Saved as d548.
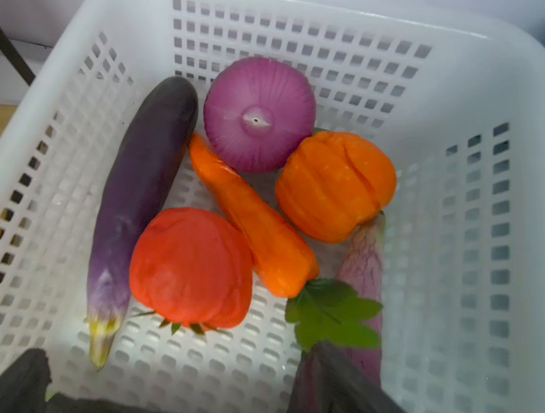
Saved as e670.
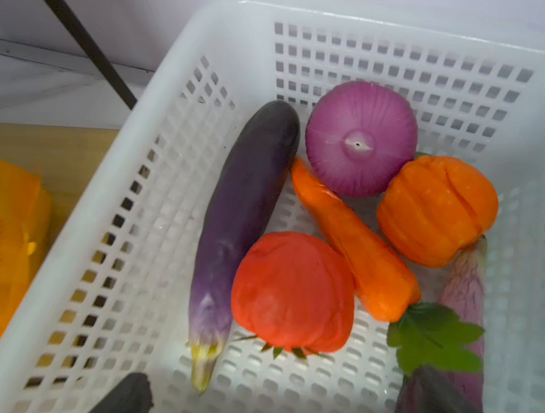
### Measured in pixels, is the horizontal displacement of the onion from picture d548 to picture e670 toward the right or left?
right

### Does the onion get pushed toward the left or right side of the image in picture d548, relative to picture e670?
left

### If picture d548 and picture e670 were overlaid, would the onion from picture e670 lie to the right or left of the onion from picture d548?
right

